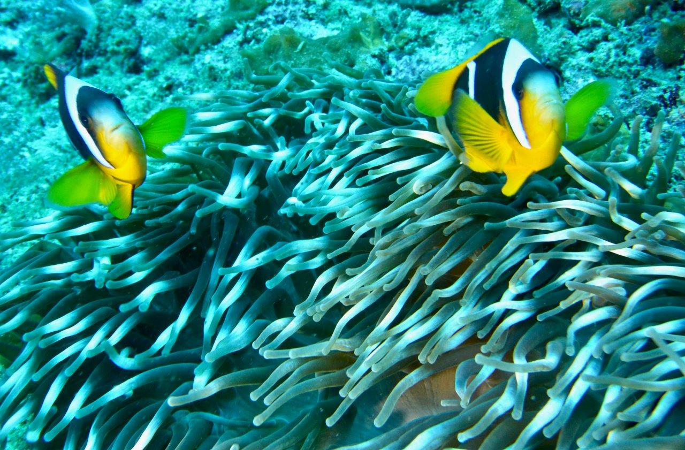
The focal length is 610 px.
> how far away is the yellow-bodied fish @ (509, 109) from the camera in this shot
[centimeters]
32.2 centimeters
